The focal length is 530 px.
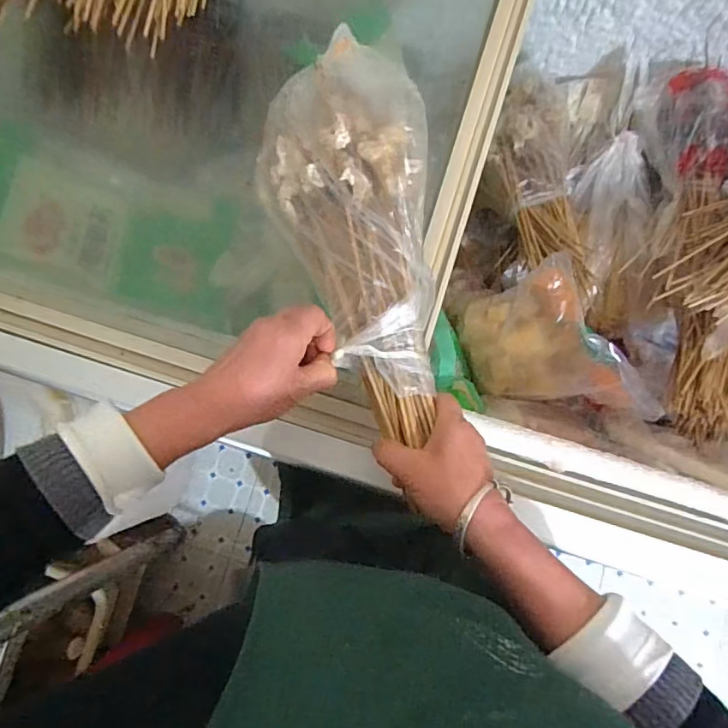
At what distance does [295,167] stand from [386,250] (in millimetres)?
109

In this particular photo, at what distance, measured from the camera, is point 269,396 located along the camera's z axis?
1.249 feet

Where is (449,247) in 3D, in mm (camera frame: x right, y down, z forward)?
(86, -118, 535)

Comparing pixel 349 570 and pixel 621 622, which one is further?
pixel 621 622

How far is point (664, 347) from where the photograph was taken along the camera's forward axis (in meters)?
0.865

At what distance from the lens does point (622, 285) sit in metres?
0.827

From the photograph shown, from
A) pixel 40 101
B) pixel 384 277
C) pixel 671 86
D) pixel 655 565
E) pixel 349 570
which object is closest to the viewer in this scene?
pixel 349 570

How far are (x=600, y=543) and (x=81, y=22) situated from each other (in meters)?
1.327

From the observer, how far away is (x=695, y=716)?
0.308 m

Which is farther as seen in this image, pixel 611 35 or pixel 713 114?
pixel 611 35

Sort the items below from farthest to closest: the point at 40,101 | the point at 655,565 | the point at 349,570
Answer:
the point at 655,565, the point at 40,101, the point at 349,570

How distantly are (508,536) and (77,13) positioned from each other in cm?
60.0

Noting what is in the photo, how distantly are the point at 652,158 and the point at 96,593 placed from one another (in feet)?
3.976

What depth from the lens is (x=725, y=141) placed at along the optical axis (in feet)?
2.388

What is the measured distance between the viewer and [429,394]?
1.399 ft

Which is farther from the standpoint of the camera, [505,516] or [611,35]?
[611,35]

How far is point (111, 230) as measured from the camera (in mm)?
725

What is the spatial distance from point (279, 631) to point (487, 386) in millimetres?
563

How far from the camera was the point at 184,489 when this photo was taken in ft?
4.244

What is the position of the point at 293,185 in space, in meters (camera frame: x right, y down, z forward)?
(-0.061, -0.153, 0.456)

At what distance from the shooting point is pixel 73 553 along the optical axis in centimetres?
102.0

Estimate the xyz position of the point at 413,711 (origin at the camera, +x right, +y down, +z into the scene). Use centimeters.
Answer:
(2.1, 15.0, 23.0)

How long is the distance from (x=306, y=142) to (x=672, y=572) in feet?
4.218
